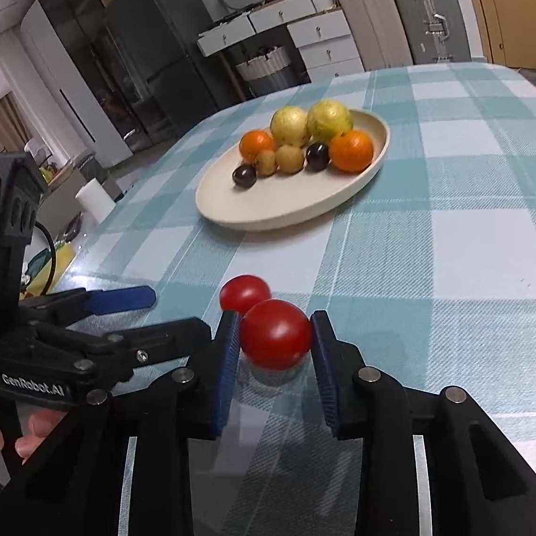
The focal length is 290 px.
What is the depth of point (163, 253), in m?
0.287
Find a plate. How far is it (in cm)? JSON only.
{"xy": [280, 201], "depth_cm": 25.7}
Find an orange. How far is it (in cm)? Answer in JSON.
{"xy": [351, 151], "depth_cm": 22.2}
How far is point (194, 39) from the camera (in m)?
1.610
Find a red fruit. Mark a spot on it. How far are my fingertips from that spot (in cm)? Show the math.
Where the fingertips would meet: pixel (276, 329), depth: about 12.9 cm
Red fruit: pixel (274, 331), depth: about 11.1 cm
Ahead = object depth - fingertip depth = 11.1 - 12.9 = -1.8 cm
Right of the fingertips: about -0.1 cm
Down from the fingertips: about -0.5 cm
Straight-line distance = sqrt(ahead^2 + right^2 + down^2) = sqrt((-1.8)^2 + (-0.1)^2 + (-0.5)^2) = 1.9 cm
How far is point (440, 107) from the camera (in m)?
0.276
